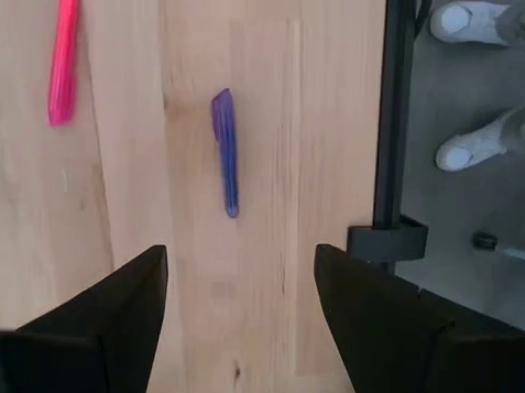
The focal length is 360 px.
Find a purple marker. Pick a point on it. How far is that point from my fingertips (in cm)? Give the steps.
Where the fingertips would meet: at (245, 264), depth ~ 11.0 cm
Purple marker: at (226, 153), depth ~ 24.7 cm
Forward = object depth - fingertip depth = 24.7 - 11.0 = 13.7 cm
Right of the fingertips ~ 0.0 cm
Down from the fingertips ~ -5.2 cm
Total distance = sqrt(forward**2 + right**2 + down**2) = sqrt(13.7**2 + 0.0**2 + (-5.2)**2) = 14.7 cm
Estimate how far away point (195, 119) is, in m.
0.246
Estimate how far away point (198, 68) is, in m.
0.238
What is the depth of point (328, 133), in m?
0.253
